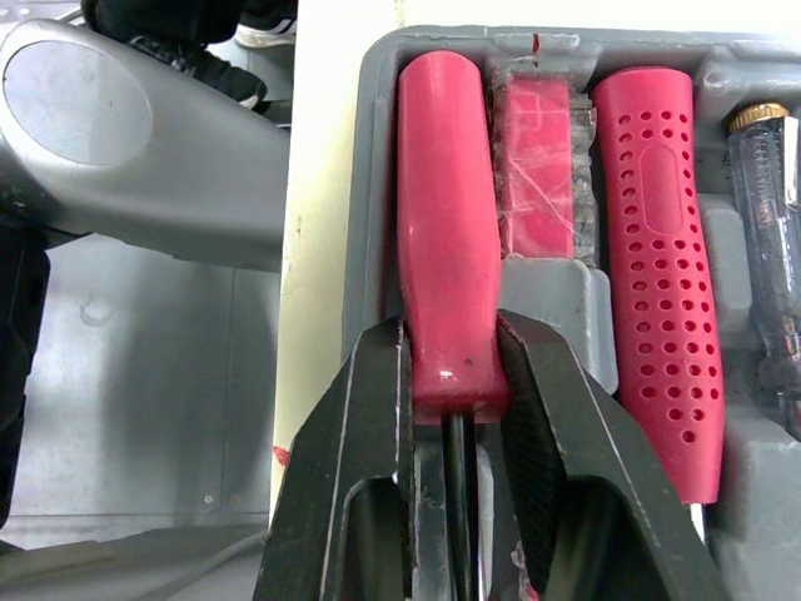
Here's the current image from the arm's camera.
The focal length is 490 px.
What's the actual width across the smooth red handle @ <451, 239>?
20 mm
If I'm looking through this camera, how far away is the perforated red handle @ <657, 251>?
106 mm
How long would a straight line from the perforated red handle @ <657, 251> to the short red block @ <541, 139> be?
36 mm
